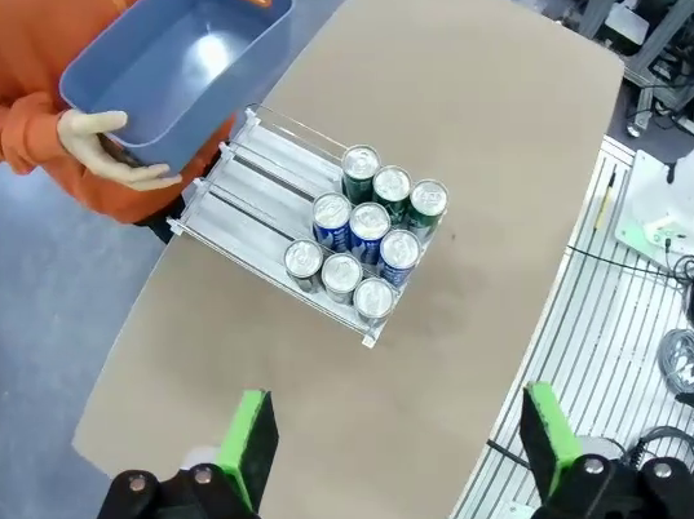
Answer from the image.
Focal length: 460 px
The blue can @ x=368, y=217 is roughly 1.7 in across.
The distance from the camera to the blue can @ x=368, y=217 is 23.4 in.
